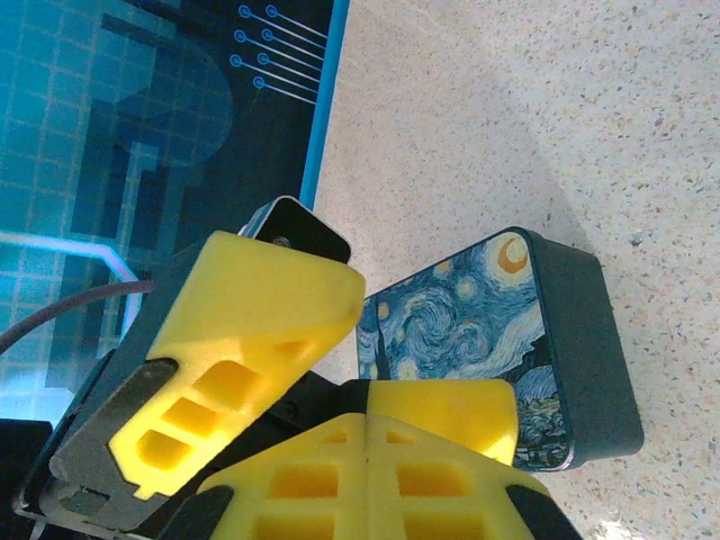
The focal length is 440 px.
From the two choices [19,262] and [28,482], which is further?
[19,262]

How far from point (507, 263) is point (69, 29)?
62.2 cm

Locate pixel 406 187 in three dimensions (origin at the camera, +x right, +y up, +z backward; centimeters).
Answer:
(4.7, 9.2, -46.5)

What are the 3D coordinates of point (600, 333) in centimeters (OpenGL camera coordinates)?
(13.5, -3.3, -24.8)

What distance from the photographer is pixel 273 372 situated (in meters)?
0.086

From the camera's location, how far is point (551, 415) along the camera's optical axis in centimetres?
21.3

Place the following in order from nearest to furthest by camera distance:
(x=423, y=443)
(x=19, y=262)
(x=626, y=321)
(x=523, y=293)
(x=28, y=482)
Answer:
(x=423, y=443)
(x=28, y=482)
(x=523, y=293)
(x=626, y=321)
(x=19, y=262)

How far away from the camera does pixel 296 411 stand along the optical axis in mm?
158

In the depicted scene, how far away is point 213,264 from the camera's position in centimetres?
9.0

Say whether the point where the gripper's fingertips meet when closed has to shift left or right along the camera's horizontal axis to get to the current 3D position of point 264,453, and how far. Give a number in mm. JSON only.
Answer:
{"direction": "left", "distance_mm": 18}

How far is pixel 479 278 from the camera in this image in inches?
10.36

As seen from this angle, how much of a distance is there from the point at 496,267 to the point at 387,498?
0.210 metres

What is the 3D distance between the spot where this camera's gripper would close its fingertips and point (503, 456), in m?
0.037

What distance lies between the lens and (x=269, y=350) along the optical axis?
0.083 m

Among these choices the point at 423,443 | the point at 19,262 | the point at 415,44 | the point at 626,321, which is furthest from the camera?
the point at 19,262

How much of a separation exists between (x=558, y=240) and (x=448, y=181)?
0.442ft

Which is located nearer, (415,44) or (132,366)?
(132,366)

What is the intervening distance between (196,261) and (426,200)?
363 millimetres

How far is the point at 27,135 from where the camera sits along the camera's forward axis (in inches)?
21.15

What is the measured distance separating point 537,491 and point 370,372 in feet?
0.940

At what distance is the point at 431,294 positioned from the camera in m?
0.296

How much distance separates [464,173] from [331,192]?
0.839 ft

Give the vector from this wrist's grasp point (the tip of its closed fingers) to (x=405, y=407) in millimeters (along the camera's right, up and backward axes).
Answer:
(12, -7, -45)

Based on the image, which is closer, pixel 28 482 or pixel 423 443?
pixel 423 443

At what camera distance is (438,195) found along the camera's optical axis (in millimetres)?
421

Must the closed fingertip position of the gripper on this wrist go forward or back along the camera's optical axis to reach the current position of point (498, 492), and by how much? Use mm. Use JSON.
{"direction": "back", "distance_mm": 32}

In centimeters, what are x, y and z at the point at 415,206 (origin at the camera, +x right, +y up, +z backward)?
(5.5, 6.9, -44.7)
